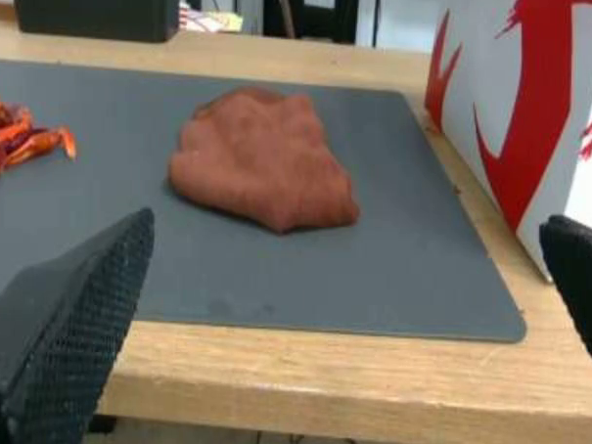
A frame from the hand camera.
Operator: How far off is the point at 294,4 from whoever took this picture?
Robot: 257.8 centimetres
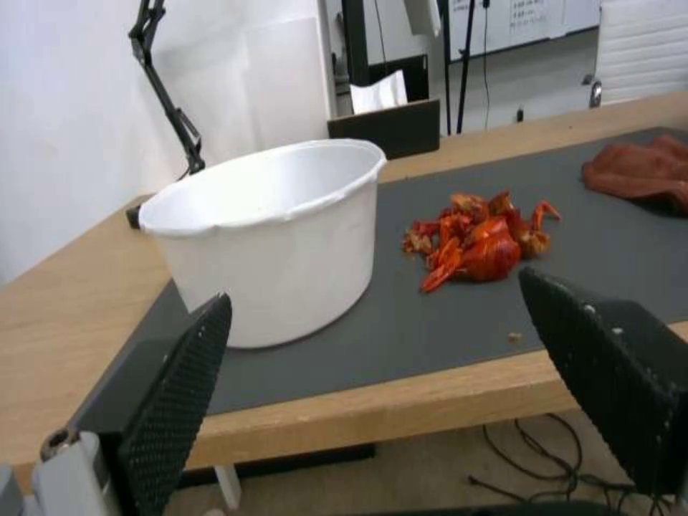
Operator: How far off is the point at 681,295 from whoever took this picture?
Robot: 28.3 centimetres
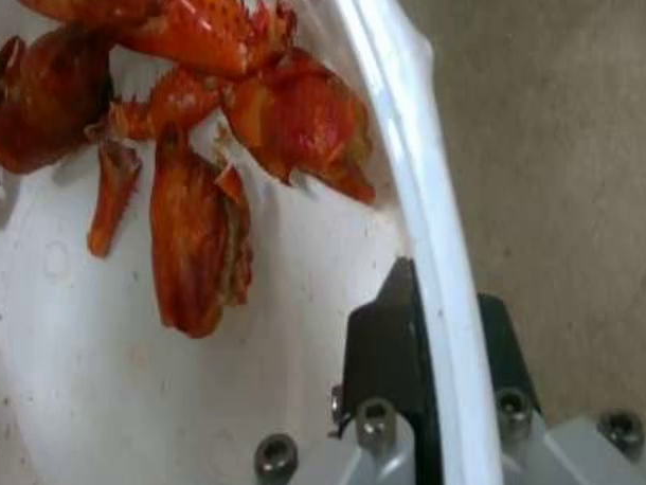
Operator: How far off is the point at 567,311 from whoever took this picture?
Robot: 66.2 centimetres
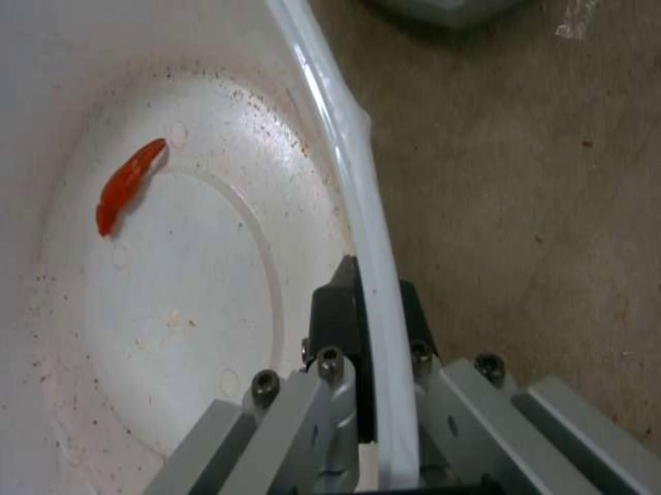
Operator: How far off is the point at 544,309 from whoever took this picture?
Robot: 64.9 centimetres
